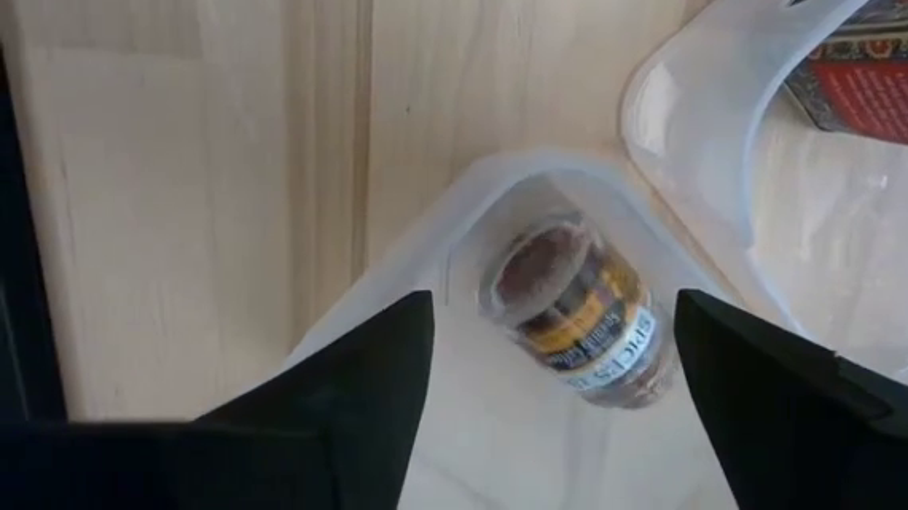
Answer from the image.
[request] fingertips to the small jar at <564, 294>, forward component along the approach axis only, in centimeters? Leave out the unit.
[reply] 1.2
